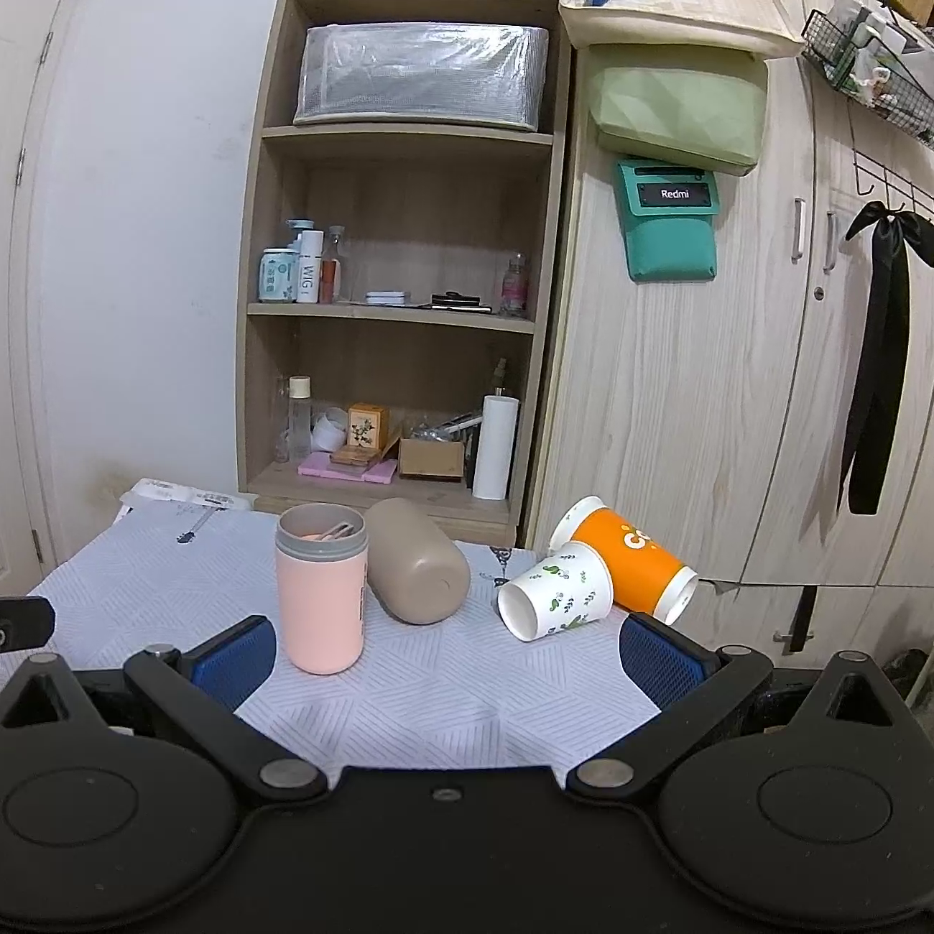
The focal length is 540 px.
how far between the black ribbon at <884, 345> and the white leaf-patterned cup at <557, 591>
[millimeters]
roughly 630 mm
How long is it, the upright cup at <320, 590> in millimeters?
roughly 122 mm
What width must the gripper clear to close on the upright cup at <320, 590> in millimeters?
roughly 59 mm
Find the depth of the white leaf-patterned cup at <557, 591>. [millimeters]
roughly 416 mm
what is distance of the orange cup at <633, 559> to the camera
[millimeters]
roughly 465 mm
